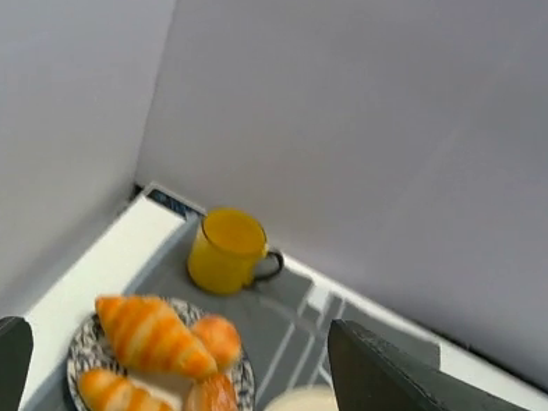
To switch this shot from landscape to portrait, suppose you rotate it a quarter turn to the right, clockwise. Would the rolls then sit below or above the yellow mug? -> Above
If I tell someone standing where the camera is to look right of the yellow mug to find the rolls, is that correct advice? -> No
